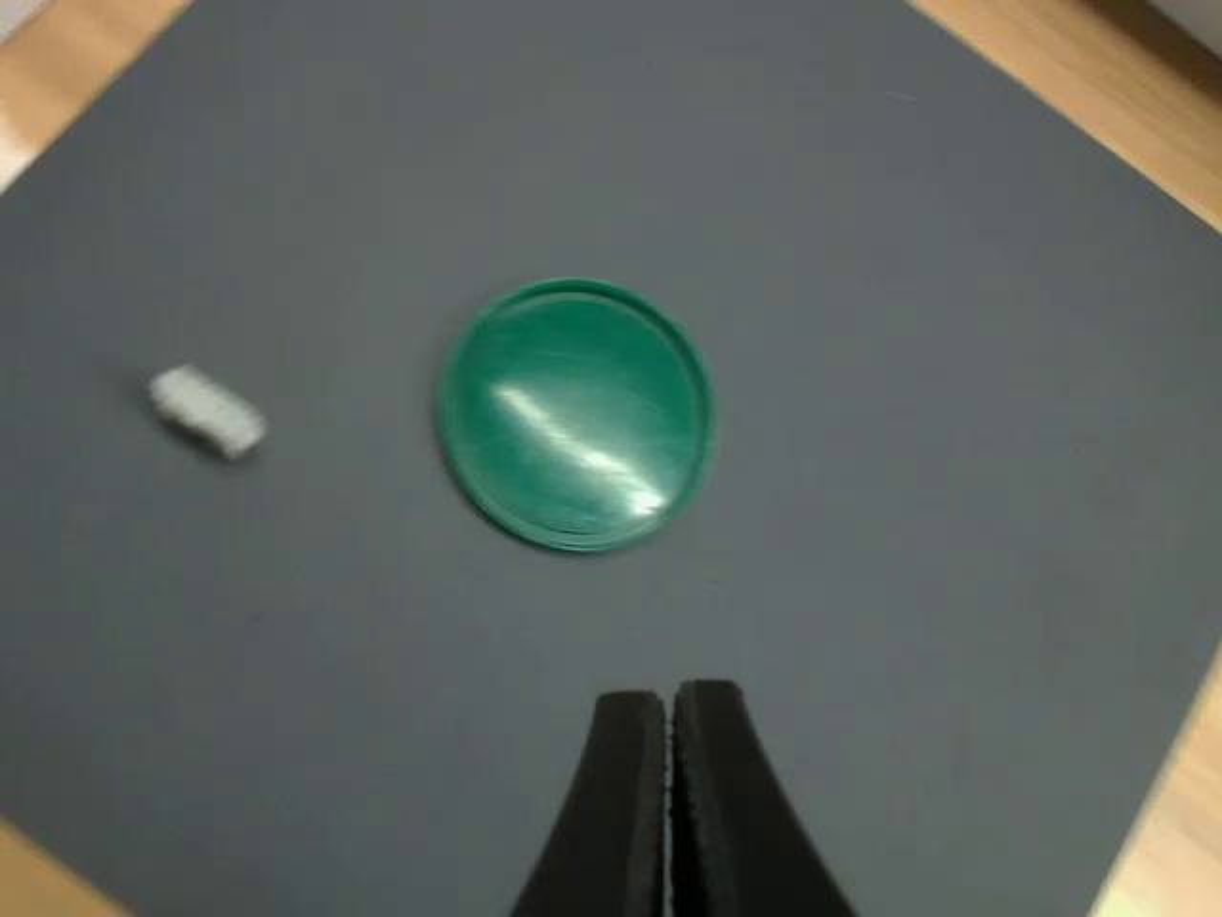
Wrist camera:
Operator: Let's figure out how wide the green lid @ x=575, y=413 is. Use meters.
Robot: 0.089 m, roughly.
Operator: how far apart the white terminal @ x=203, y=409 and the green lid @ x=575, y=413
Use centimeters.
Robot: About 11.1 cm apart.
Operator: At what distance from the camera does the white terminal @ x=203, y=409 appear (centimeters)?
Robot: Close to 33.8 cm.
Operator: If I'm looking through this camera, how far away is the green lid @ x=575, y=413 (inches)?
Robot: Roughly 14.5 in.
